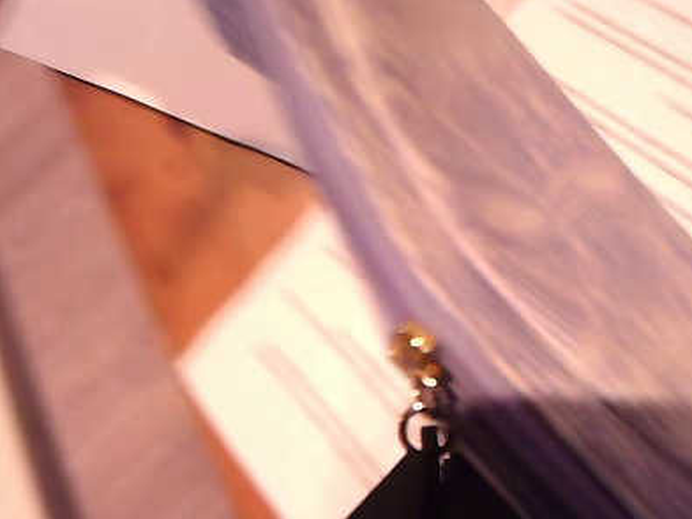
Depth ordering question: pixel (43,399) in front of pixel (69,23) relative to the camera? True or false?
True

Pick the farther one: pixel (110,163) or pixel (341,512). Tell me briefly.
Pixel (110,163) is farther.

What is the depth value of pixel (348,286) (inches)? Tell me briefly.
Close to 10.8 inches.

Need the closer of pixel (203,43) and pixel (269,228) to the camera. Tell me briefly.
The closer one is pixel (269,228).

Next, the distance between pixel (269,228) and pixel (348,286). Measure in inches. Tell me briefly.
1.8 inches or so.

